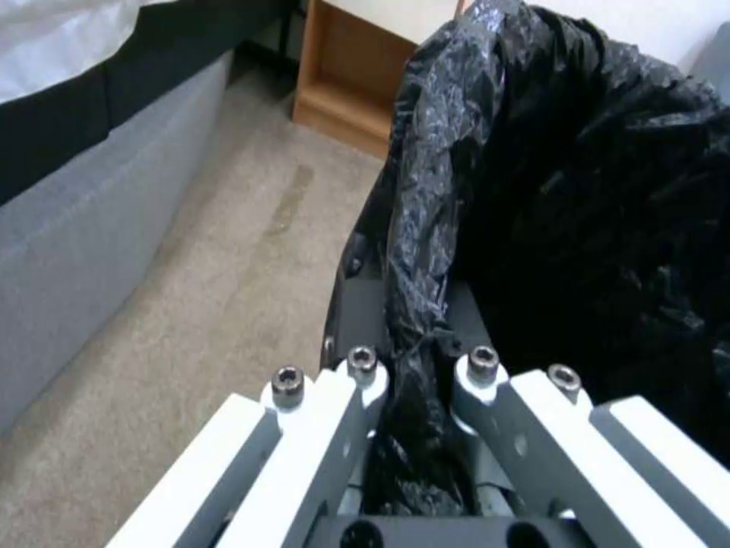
Q1. Can you tell how much farther the camera is from the bag at <579, 190> than from the point at <446, 83>, in cm?
A1. 6.6cm

Q2. Can you tell how much farther the camera is from the point at <84, 189> than from the point at <5, 233>, in cm?
A2. 7.4cm

Q3. Can you tell how much farther the camera is from the point at <105, 202> than from the point at <700, 371>, in cm?
A3. 25.3cm

Q4. Work out how far the point at <668, 399> is from the camera's viewpoint. Answer in cm.
A4. 20.3cm

Q5. What's the as-the-crow-flies distance from the bag at <579, 190> to the point at <700, 371>, in cm?
A5. 9.8cm

Q6. How far away does the point at <539, 205> sit from the point where this was shot, in cm?
A6. 19.0cm

